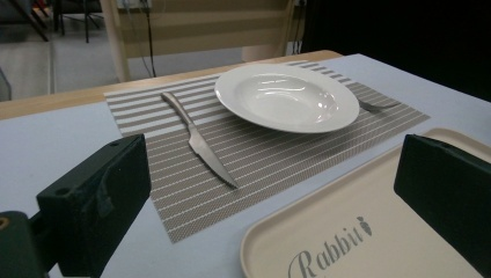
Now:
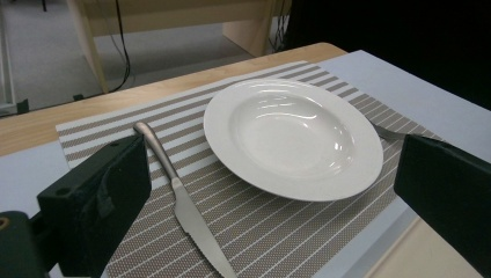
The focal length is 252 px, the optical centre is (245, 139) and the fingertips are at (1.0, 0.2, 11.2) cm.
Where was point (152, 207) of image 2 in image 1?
[171, 142]
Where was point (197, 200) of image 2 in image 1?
[207, 138]
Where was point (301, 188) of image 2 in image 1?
[289, 125]
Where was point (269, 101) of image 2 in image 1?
[267, 78]
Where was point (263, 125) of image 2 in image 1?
[262, 94]
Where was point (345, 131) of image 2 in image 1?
[328, 94]
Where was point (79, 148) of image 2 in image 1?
[121, 105]
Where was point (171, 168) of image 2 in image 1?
[188, 119]
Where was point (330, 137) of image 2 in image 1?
[316, 100]
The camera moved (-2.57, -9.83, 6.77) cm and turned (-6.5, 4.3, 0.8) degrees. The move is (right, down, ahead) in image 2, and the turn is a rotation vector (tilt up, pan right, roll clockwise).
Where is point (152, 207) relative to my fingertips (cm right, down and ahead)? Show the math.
Same point in image 1: (171, 142)
Lens distortion: small
Corrected for the turn = (171, 142) rotated by (6.5, -4.3, -0.8) degrees = (149, 114)
Parallax in y = 114 - 207 = -93 px
Pixels from centre = 114 - 139 = -25 px
Depth = (focal length · move down - pixels from centre · move ahead) / parallax = (252 · (-9.83) - (-25) · 6.77) / (-93) = (-2477.16 - (-169.25)) / (-93) = -2307.91 / (-93) = 24.8 cm
Right of the camera = (x - centre x) · depth / focal length = (152 - 245) · 24.8 / 252 = -9.2 cm
Down from the camera = (y - centre y) · depth / focal length = (207 - 139) · 24.8 / 252 = 6.7 cm
Offset = (right, down, depth) - fingertips = (-9.2, 6.7, 24.8) - (1.0, 0.2, 11.2) = (-10.2, 6.5, 13.6) cm
Between the fingers? no
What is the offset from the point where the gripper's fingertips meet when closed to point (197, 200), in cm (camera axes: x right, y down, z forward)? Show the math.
Same point in image 1: (207, 138)
Lens distortion: small
Corrected for the turn = (207, 138) rotated by (6.5, -4.3, -0.8) degrees = (187, 110)
Parallax in y = 110 - 200 = -90 px
Pixels from centre = 110 - 139 = -29 px
Depth = (focal length · move down - pixels from centre · move ahead) / parallax = (252 · (-9.83) - (-29) · 6.77) / (-90) = (-2477.16 - (-196.33)) / (-90) = -2280.83 / (-90) = 25.3 cm
Right of the camera = (x - centre x) · depth / focal length = (197 - 245) · 25.3 / 252 = -4.8 cm
Down from the camera = (y - centre y) · depth / focal length = (200 - 139) · 25.3 / 252 = 6.1 cm
Offset = (right, down, depth) - fingertips = (-4.8, 6.1, 25.3) - (1.0, 0.2, 11.2) = (-5.8, 5.9, 14.1) cm
Between the fingers? no
